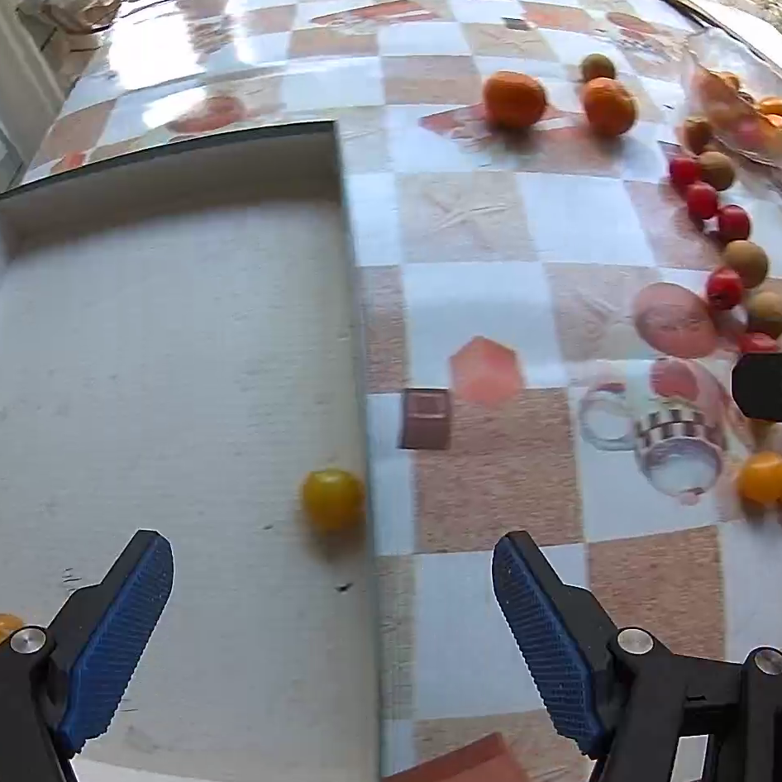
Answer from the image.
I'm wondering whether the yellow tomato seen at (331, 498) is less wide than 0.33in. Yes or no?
no
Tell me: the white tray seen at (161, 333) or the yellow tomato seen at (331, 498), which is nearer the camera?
the yellow tomato
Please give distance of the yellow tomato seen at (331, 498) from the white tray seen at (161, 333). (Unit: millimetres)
around 113mm
